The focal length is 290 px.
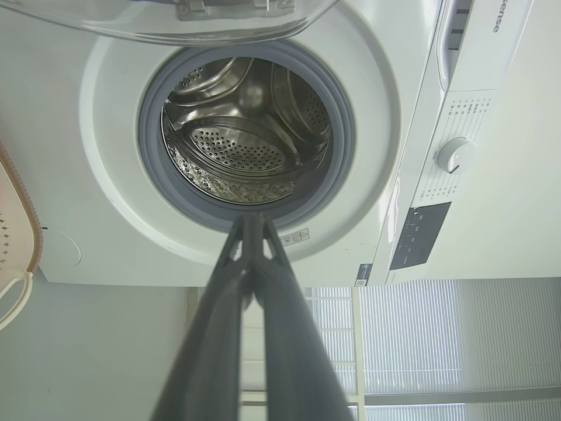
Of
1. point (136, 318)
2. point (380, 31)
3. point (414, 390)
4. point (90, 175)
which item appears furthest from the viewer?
point (414, 390)

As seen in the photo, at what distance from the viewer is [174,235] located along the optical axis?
0.553m

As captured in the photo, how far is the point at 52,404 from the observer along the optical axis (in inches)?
25.57

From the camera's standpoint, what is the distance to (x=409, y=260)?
0.601m

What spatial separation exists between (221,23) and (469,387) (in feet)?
7.345

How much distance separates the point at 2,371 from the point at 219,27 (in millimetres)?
742

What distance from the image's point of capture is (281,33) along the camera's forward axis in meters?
0.370

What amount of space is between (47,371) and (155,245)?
44.5 cm

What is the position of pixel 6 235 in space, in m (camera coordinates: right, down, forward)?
(-0.435, 0.040, 0.422)

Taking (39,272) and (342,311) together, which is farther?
(342,311)

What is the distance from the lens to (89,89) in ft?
1.268

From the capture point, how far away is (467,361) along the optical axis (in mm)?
1769

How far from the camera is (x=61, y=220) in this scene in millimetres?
507

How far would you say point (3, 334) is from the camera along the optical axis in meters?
0.519

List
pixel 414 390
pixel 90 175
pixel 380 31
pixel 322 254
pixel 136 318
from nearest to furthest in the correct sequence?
pixel 380 31 < pixel 90 175 < pixel 322 254 < pixel 136 318 < pixel 414 390

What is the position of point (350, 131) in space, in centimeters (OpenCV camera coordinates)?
(10.7, -12.3, 44.9)

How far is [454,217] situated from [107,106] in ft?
2.083

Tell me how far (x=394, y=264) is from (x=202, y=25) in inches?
21.20

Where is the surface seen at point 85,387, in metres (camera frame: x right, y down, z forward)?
(-0.551, 0.503, 0.777)

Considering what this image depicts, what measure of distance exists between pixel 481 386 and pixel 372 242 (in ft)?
6.045

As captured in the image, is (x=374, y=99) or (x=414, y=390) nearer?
(x=374, y=99)

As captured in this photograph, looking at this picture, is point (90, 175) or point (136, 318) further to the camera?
point (136, 318)

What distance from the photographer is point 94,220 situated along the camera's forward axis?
1.670ft
